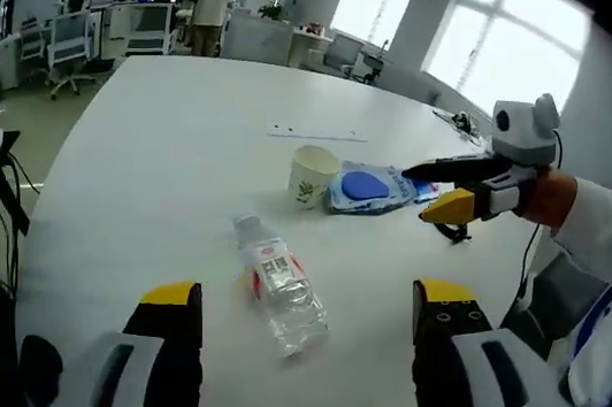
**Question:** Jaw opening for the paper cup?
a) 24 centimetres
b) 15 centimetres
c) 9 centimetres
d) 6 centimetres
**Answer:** d

